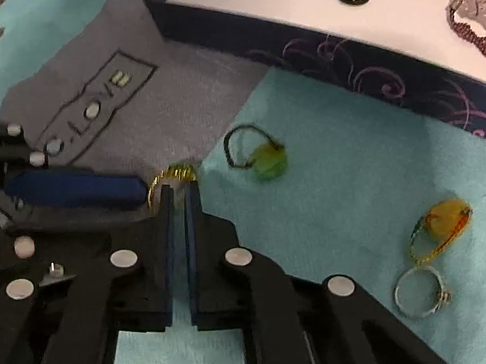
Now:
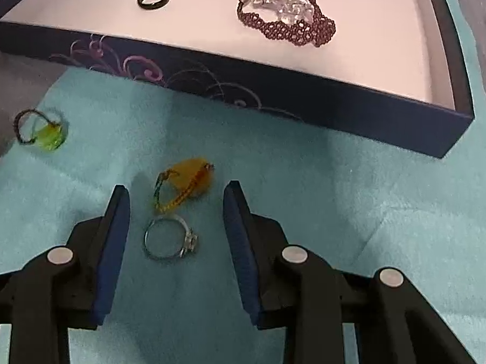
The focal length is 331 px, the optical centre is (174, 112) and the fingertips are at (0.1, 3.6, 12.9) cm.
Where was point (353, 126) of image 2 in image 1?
out of view
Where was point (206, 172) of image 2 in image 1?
[467, 218]
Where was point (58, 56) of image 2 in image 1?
[259, 53]
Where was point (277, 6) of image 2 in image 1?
[484, 19]
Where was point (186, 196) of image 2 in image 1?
[446, 246]
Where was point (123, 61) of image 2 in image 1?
[358, 71]
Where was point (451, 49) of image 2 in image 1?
out of view
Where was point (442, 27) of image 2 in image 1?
out of view
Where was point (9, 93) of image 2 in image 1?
[193, 94]
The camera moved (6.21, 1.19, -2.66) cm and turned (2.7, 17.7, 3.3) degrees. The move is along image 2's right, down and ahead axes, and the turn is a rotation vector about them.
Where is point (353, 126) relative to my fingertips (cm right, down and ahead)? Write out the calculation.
Same point in image 1: out of view, so can't triangulate
Depth by eye ≈ 12.9 cm
Right of the camera ≈ 7.8 cm
Down from the camera ≈ 0.6 cm
From the fingertips = (right, down, depth) − fingertips = (7.8, 0.6, 12.9) − (0.1, 3.6, 12.9) = (7.7, -3.0, 0.0) cm
Between the fingers? no
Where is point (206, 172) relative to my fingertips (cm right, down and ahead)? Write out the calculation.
Same point in image 1: (467, 218)
Lens distortion: too large to triangulate
Depth by eye ≈ 12.7 cm
Right of the camera = (x − centre x) × depth / focal length = (206 − 174) × 12.7 / 331 = 1.2 cm
Down from the camera = (y − centre y) × depth / focal length = (172 − 112) × 12.7 / 331 = 2.3 cm
From the fingertips = (right, down, depth) − fingertips = (1.2, 2.3, 12.7) − (0.1, 3.6, 12.9) = (1.1, -1.3, -0.2) cm
Between the fingers? maybe
